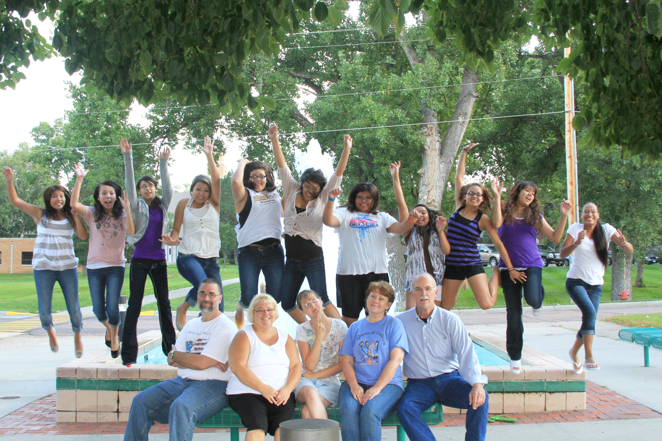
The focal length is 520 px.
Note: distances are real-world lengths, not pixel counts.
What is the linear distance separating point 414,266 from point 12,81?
4238mm

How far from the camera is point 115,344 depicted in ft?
18.6

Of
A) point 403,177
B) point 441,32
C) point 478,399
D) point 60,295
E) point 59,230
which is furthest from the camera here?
point 60,295

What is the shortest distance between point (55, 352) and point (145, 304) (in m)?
12.5

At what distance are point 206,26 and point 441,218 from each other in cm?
286

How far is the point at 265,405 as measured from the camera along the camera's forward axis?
3.78 metres

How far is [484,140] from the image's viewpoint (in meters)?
19.1

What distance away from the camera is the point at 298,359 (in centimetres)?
400

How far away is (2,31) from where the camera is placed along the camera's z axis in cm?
419

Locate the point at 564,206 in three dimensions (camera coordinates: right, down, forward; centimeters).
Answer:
(251, -15, 561)

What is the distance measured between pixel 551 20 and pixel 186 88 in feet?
9.93

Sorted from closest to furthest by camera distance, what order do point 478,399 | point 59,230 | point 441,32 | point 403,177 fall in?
point 478,399
point 441,32
point 59,230
point 403,177

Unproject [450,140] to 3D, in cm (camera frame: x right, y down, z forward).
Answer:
(383, -255, 1664)

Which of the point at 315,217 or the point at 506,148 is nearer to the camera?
the point at 315,217

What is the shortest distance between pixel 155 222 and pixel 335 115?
12.6m

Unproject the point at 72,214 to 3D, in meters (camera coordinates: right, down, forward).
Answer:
(-2.87, -0.07, 5.78)

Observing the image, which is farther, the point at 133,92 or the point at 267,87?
the point at 267,87

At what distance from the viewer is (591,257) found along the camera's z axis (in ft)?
20.1

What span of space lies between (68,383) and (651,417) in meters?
5.47

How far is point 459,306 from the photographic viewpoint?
16.8m

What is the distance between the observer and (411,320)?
4.23 m

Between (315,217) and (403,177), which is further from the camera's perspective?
(403,177)

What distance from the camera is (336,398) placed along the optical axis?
4129 mm
